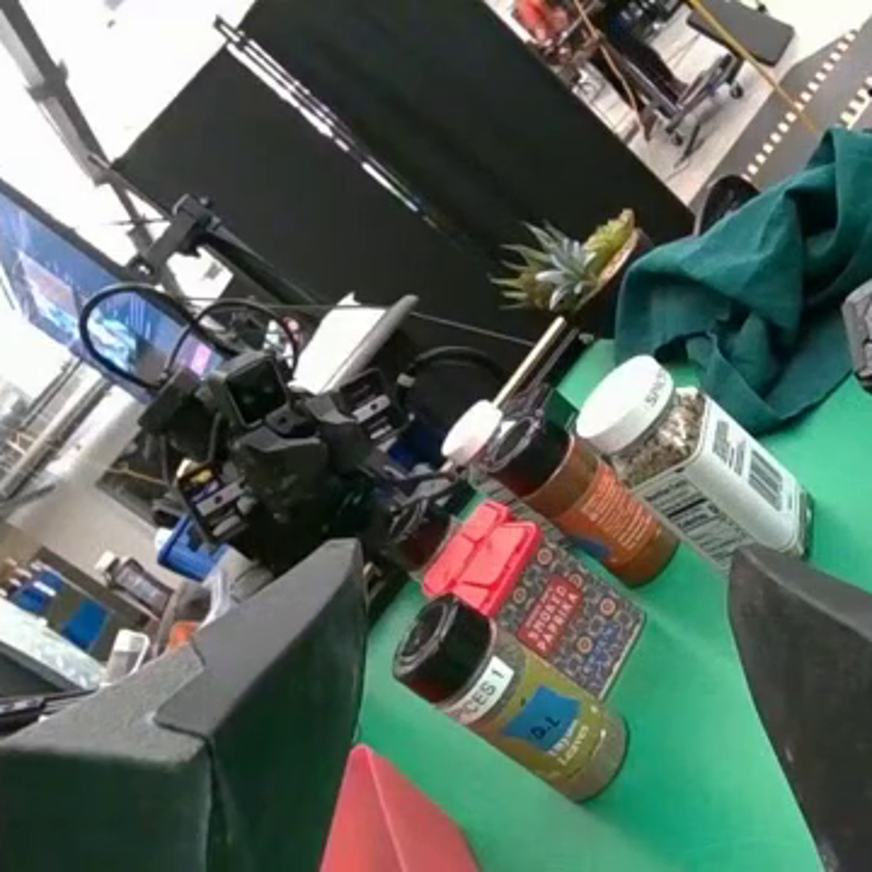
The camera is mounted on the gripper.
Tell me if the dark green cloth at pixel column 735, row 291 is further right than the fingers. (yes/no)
yes

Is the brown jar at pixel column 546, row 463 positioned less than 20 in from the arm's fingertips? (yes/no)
yes

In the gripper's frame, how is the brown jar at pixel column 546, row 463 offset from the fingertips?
0.024 m right / 0.096 m down / 0.276 m forward

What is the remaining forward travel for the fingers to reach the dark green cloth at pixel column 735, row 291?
0.349 m

